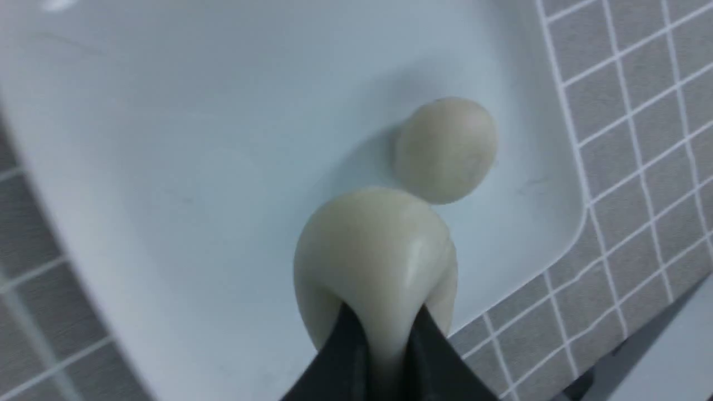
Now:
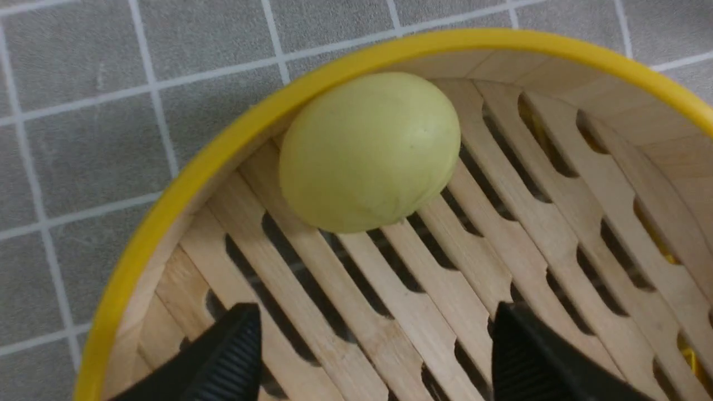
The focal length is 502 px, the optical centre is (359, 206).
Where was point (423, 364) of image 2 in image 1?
out of view
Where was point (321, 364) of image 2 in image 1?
out of view
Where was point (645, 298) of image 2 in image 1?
out of view
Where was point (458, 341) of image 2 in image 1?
out of view
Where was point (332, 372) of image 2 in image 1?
out of view
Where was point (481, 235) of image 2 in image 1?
out of view
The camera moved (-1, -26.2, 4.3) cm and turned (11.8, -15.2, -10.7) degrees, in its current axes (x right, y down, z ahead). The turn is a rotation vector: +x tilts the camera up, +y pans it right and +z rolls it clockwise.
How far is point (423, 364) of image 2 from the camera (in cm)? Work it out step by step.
In image 1: out of view, so can't triangulate
Depth ≈ 16.8 cm
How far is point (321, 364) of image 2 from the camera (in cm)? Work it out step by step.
In image 1: out of view, so can't triangulate
Depth ≈ 16.1 cm
